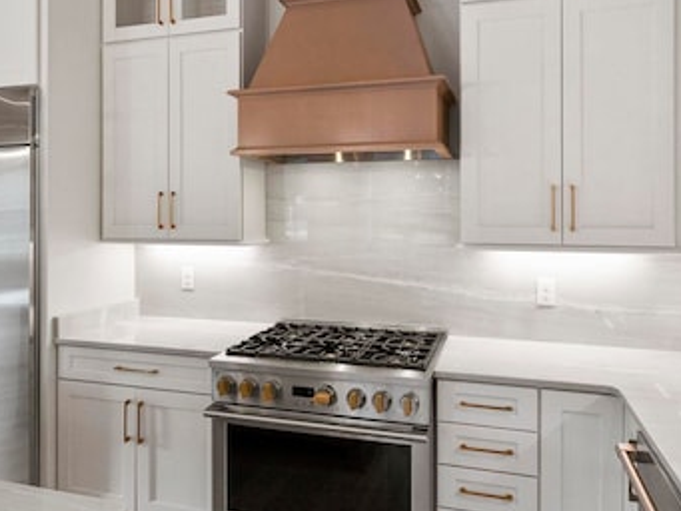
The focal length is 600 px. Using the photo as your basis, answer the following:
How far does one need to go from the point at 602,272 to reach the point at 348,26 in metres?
1.45

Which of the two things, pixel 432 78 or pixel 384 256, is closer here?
pixel 432 78

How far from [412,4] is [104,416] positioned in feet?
7.19

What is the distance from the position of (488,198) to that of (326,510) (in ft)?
4.32

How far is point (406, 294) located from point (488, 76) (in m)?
1.03

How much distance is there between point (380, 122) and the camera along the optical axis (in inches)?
88.9

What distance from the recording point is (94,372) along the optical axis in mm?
2643

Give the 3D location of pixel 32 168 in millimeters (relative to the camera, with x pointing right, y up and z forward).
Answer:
(-1310, 378, 2513)

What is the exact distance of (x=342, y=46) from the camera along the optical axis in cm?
235

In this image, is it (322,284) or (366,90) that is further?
(322,284)

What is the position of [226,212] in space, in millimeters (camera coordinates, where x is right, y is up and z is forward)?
(-510, 201, 2664)

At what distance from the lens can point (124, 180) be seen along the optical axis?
9.22 feet

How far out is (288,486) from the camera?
2310 mm

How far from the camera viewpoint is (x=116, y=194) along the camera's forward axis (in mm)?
2825

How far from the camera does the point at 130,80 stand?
2.76 metres

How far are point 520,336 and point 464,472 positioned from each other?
0.68 meters

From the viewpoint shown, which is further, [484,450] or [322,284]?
[322,284]

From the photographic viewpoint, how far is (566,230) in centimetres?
222

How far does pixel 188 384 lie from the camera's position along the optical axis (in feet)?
8.26

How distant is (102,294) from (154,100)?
0.97 metres

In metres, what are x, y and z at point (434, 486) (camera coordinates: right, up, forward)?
(0.34, -0.81, 2.22)
